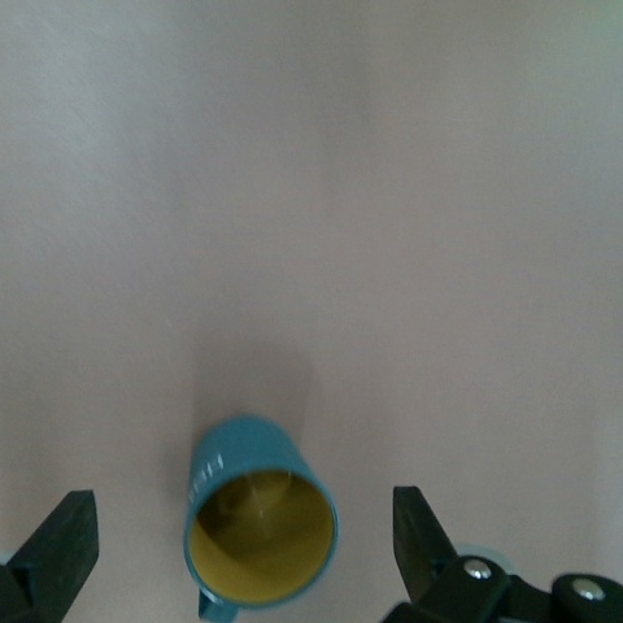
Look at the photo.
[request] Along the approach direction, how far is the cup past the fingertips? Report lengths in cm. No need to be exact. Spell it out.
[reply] sixteen centimetres
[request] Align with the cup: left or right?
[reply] left
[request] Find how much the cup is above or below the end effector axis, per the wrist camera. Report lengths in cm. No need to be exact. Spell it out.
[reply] nine centimetres down
